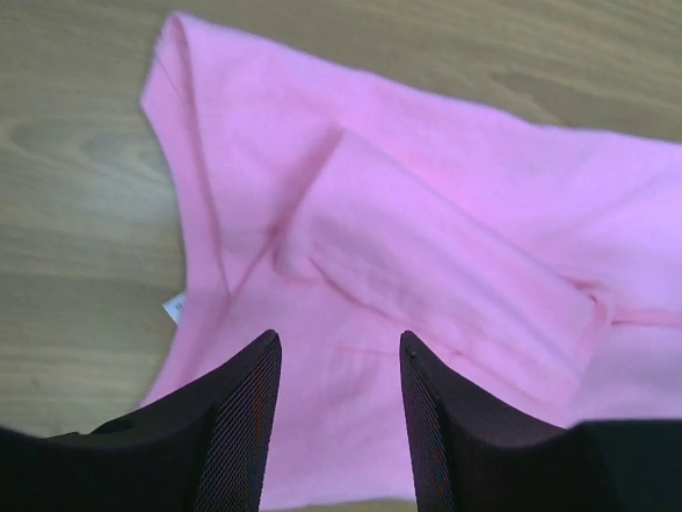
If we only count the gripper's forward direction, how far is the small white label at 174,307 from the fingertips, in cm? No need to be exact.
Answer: About 5 centimetres.
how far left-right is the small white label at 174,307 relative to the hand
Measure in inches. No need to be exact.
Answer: 3 inches left.
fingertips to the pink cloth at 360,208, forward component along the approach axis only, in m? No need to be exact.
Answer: About 0.08 metres.
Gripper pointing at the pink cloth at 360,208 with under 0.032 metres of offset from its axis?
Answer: Yes.
